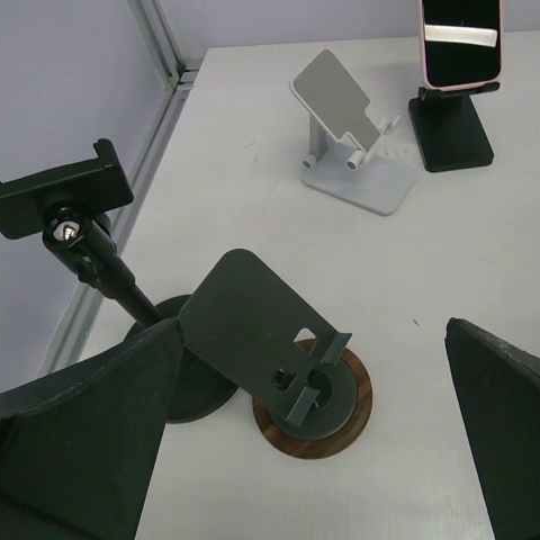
(1) Would the hand remain short of the stalk at pixel (122, 285) following a 150 millimetres forward move along its axis? Write 1 for yes and 0 for no.
Solution: 0
(2) Does the stalk at pixel (122, 285) lie left or right of the jaws?
Solution: Left.
